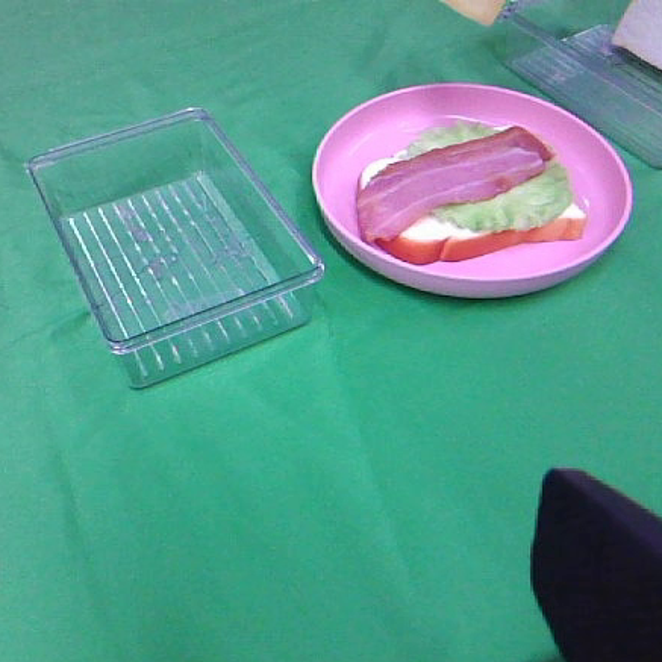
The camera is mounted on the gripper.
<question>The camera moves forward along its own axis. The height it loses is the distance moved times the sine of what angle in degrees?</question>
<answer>50</answer>
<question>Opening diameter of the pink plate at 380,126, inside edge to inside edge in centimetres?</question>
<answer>19.5</answer>
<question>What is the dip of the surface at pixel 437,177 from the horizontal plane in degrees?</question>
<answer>1</answer>
